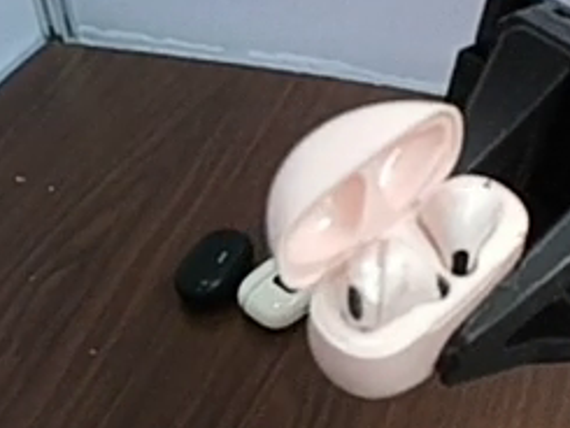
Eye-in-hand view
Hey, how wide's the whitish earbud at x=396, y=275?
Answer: 1.3 cm.
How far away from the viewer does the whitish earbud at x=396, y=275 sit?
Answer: 12.6 cm.
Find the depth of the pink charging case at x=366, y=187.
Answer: 13.9 cm.
